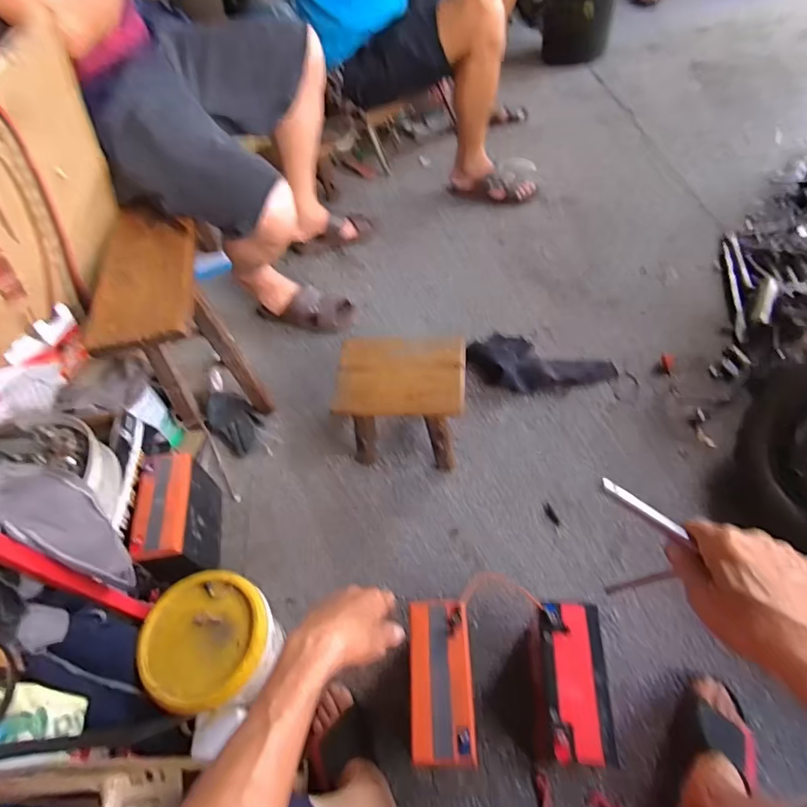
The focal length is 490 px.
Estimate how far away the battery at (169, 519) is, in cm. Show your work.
Endpoints: (172, 452), (172, 584)
Real size ≈ 22.7 cm
Size in the image = 584 - 452 = 132 px
Distance from the camera = focal length × real size / size in the image = 490 × 22.7 / 132 = 84.3 cm
